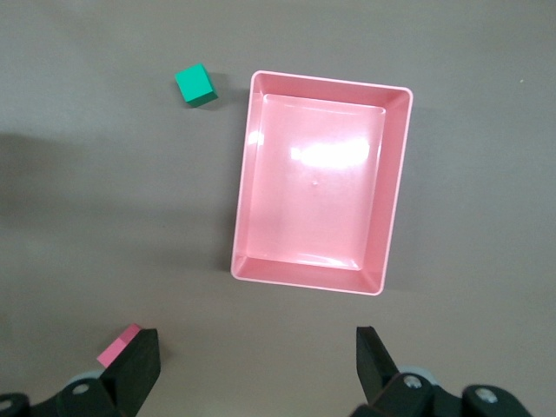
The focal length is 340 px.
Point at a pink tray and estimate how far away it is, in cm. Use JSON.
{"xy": [394, 186], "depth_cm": 52.1}
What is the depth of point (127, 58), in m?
0.592
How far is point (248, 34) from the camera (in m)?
0.581
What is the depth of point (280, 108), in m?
0.593
